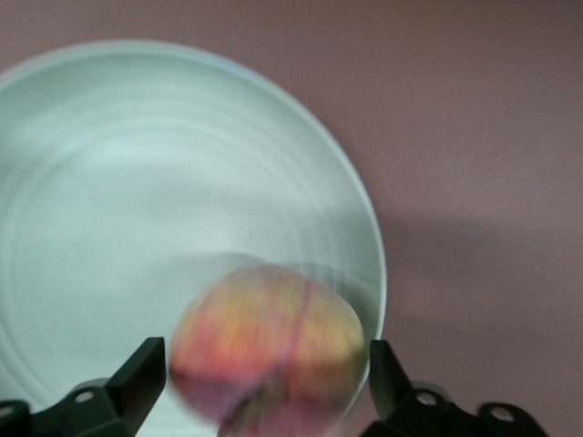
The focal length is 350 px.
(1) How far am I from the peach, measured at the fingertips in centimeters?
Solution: 4.0
